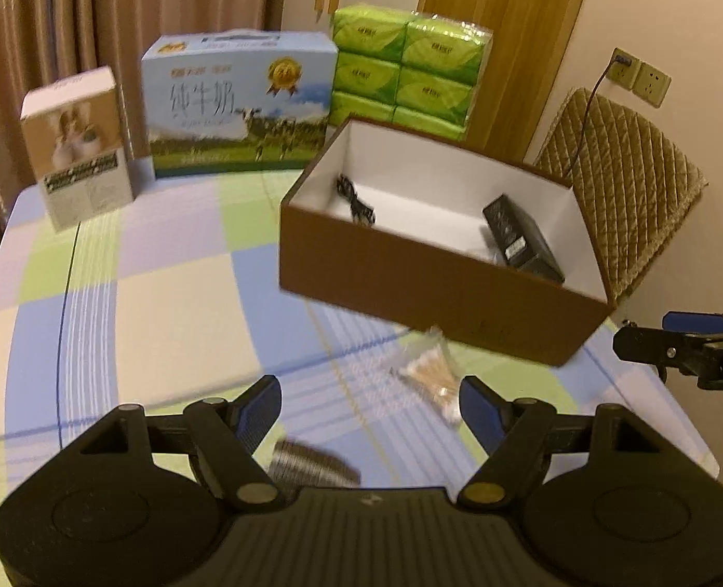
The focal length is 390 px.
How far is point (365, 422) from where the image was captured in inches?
13.35

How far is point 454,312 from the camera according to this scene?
0.380 m

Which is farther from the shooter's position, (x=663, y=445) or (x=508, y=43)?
(x=508, y=43)

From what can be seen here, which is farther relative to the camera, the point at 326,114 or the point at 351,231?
the point at 326,114

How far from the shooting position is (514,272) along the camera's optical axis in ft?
1.061

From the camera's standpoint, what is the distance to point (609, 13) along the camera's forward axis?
62.2 centimetres

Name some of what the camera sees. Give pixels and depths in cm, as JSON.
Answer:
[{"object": "brown box", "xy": [434, 290], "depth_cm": 36.6}, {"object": "tablecloth", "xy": [174, 311], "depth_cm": 38.1}]

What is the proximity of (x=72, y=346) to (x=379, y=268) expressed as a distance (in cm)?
33.7

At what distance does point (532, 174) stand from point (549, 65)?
0.595m

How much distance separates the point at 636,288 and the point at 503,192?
0.586m

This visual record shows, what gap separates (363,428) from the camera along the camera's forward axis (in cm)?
33.4

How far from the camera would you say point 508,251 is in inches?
17.82

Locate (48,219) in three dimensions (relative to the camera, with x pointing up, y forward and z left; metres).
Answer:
(0.108, 0.429, 0.469)

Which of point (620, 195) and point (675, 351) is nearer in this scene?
point (675, 351)

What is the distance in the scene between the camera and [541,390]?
1.256 feet

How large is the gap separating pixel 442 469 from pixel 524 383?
141 millimetres

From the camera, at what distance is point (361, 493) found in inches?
2.40

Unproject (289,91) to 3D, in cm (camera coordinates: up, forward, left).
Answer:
(28.2, 48.2, 10.2)
